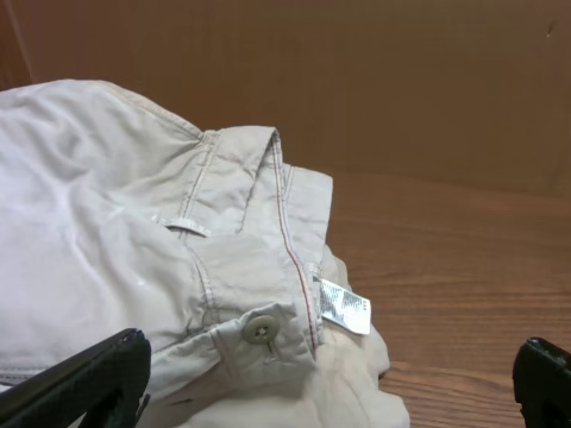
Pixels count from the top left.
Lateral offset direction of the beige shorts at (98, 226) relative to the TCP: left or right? Left.
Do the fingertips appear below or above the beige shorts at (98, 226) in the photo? Below.
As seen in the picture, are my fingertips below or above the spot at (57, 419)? Above.
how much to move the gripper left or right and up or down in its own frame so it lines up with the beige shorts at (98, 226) Left: 12.5 centimetres / down: 2.2 centimetres.
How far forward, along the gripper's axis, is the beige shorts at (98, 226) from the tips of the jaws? 10.8 centimetres.
